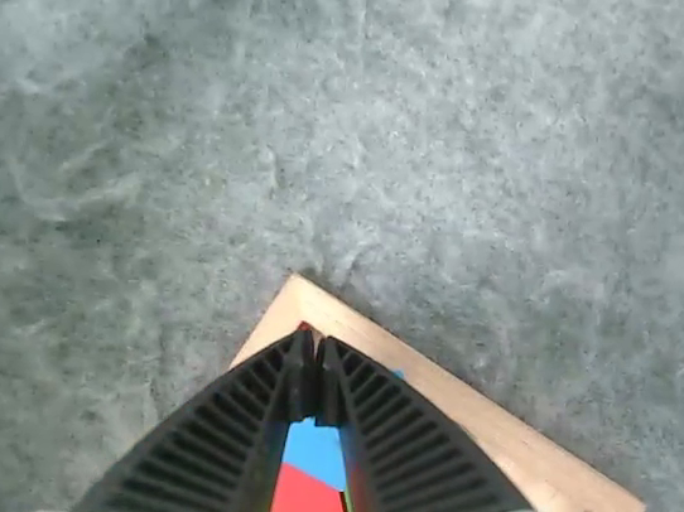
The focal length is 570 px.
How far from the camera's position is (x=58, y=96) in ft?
0.546

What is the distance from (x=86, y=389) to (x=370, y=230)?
0.308 ft

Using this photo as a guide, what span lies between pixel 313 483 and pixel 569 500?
0.250 feet

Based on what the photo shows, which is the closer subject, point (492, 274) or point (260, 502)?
point (260, 502)

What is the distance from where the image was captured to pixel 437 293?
0.549 ft

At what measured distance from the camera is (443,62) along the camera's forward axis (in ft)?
0.549

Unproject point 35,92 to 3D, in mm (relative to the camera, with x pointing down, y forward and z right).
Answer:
(-47, 166, -87)

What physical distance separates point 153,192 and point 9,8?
0.220ft

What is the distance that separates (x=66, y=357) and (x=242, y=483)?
10.4 centimetres

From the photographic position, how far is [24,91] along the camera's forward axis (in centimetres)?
16.6

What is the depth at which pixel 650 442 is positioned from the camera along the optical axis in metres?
0.168

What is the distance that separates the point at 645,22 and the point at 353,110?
0.091 meters

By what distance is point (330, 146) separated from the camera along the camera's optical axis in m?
0.167

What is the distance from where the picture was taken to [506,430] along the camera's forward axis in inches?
6.27

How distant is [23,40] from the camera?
16.6 cm

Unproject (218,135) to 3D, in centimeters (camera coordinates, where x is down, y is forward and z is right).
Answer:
(-3.5, 16.6, -3.6)

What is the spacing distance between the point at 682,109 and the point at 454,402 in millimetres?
110

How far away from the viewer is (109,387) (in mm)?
167

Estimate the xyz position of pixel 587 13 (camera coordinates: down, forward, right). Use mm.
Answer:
(-72, 168, 73)

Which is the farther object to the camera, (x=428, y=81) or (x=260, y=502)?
(x=428, y=81)
